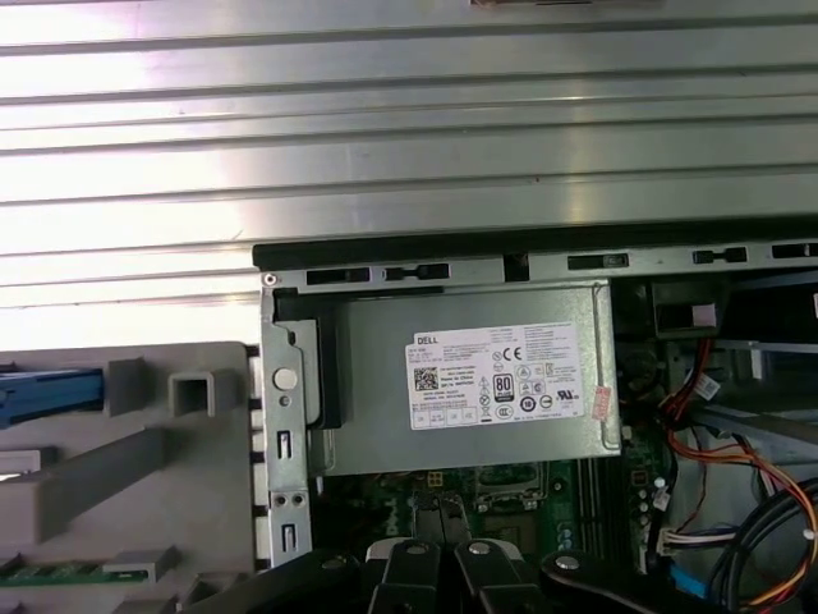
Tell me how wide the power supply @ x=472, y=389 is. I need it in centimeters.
It's about 7.7 cm across.
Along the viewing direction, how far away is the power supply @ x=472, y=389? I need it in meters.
Maybe 0.223 m.
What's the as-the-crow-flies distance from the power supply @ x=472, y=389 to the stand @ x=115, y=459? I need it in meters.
It's about 0.229 m.
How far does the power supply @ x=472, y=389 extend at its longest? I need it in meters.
Estimated 0.121 m.
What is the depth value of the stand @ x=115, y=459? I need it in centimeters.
It's about 30.5 cm away.
